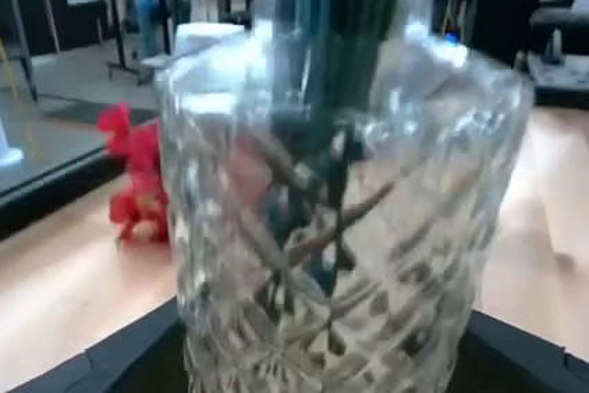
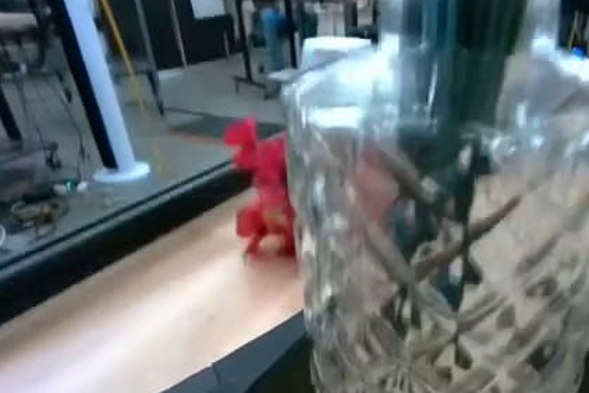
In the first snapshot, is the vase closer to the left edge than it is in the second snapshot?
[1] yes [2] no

1

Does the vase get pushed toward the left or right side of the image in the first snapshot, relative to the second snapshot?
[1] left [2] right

1

